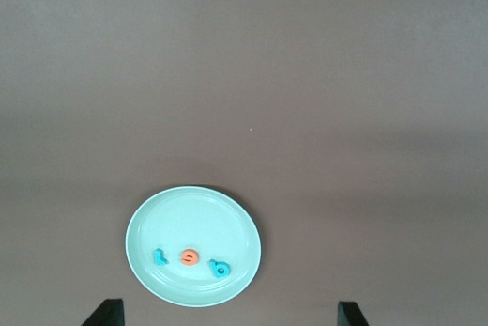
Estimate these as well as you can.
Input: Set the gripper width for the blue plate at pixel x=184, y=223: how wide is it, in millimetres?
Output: roughly 197 mm
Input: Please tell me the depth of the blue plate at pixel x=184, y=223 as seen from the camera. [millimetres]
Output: roughly 541 mm
